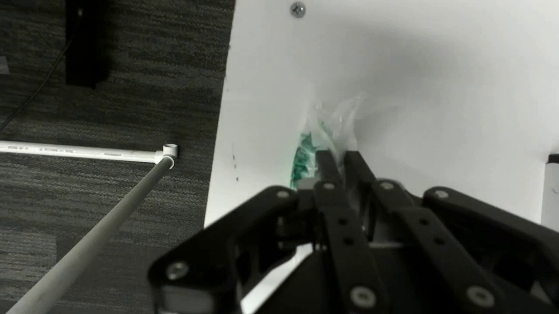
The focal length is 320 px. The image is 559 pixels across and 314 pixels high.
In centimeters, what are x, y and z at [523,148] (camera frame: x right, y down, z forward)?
(14.6, -0.6, 19.3)

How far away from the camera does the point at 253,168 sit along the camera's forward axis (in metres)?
0.18

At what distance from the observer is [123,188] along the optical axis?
98.2cm

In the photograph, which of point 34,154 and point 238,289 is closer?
point 238,289

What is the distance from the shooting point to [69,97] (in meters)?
0.92

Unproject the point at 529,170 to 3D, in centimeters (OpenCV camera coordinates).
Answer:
(15.2, 0.7, 19.7)

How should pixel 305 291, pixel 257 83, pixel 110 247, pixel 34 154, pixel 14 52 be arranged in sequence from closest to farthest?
1. pixel 305 291
2. pixel 257 83
3. pixel 14 52
4. pixel 34 154
5. pixel 110 247

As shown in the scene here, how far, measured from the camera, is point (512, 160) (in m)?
0.20

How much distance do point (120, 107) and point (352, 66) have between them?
0.91 m

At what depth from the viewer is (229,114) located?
0.581ft

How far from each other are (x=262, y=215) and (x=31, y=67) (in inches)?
42.63

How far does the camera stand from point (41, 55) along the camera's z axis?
0.89 metres

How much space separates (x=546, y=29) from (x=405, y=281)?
183 millimetres

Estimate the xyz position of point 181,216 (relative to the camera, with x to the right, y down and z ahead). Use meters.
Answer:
(-0.313, 0.185, 1.014)

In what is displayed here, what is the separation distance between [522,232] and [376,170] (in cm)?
9.4

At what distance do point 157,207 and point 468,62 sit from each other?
98.0cm

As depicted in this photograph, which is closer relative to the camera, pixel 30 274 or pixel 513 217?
pixel 513 217

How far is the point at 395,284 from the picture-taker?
0.264 feet

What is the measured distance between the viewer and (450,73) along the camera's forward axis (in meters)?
0.18

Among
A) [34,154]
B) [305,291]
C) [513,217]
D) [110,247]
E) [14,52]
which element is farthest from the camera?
[110,247]

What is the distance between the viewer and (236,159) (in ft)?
0.60

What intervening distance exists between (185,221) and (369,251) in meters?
1.01
